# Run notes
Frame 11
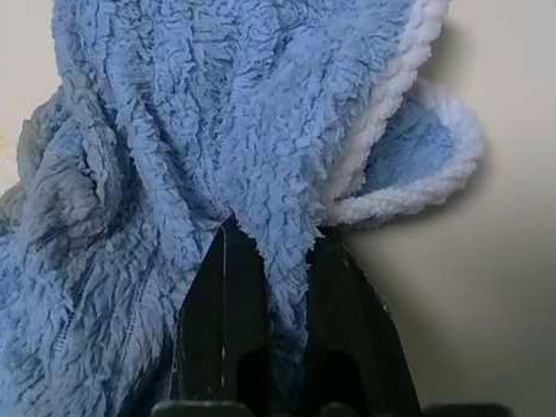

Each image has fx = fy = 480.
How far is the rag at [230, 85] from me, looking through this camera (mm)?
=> Looks like 118 millimeters.
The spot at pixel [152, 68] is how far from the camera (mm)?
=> Approximately 117 millimeters.
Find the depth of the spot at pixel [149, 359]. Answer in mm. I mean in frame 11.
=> Estimated at 99 millimeters.
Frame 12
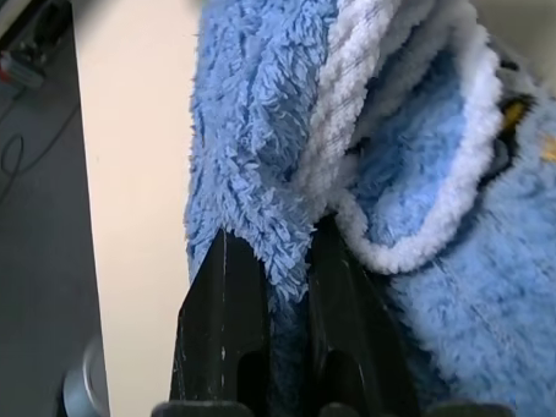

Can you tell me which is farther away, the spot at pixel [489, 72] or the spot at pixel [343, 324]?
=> The spot at pixel [489, 72] is the farther one.
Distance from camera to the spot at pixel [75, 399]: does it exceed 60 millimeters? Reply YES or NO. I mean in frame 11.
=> YES
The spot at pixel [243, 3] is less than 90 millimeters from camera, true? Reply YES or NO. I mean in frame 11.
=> NO
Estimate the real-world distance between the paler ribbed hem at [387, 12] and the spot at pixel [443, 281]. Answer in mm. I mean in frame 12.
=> Best guess: 59 millimeters.
